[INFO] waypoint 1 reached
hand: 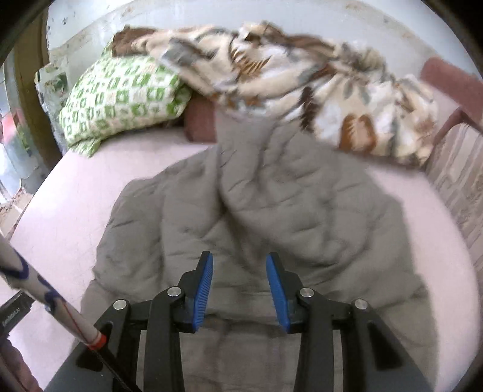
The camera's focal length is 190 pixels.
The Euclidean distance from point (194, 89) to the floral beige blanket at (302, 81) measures 26 centimeters.
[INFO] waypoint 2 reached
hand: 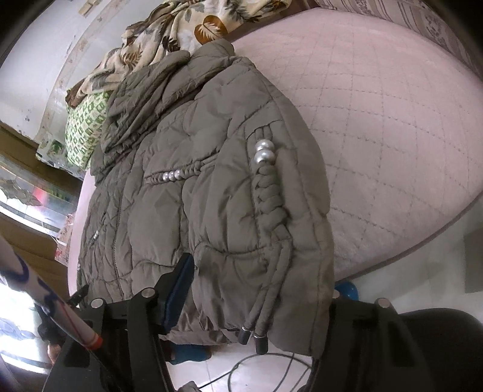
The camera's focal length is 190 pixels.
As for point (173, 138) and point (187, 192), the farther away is point (173, 138).
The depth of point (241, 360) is 47 centimeters.
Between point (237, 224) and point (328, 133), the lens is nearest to point (237, 224).
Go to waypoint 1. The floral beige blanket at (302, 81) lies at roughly 35 centimeters from the camera.
